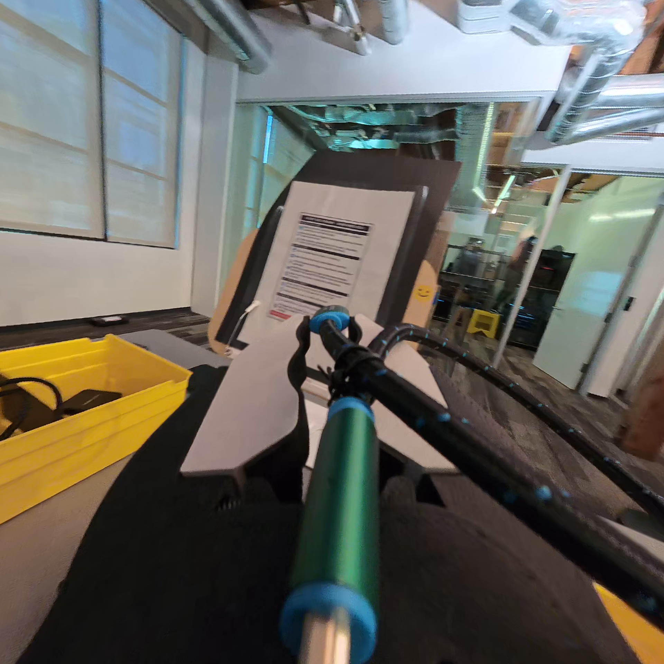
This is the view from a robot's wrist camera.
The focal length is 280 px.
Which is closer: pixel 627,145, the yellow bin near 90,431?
the yellow bin near 90,431
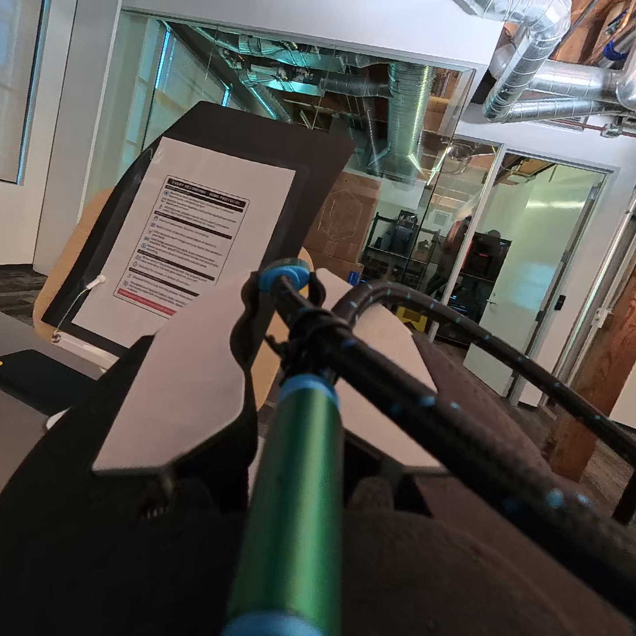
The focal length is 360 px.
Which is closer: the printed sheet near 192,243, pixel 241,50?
the printed sheet near 192,243
